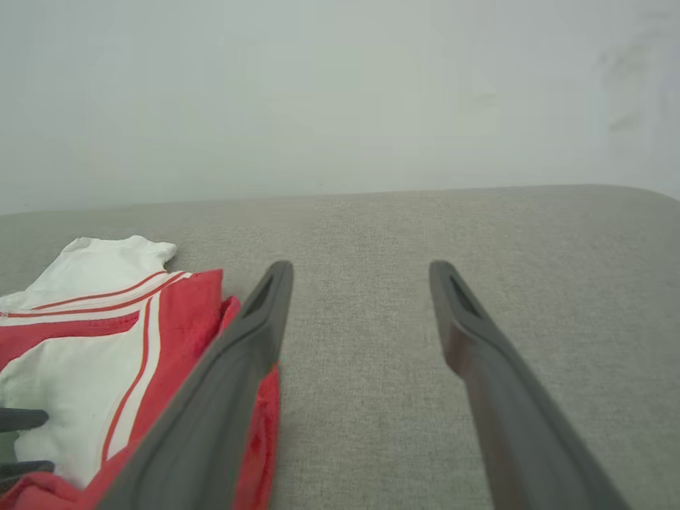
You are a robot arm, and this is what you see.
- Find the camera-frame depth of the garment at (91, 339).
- 24.1 cm
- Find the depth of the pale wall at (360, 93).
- 50.3 cm
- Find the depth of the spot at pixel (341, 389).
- 21.2 cm
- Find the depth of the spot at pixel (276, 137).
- 55.8 cm
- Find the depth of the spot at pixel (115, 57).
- 51.2 cm
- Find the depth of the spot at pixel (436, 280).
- 9.6 cm
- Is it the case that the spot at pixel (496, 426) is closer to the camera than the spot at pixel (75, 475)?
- Yes
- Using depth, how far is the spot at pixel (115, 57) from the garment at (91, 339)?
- 47.3 cm
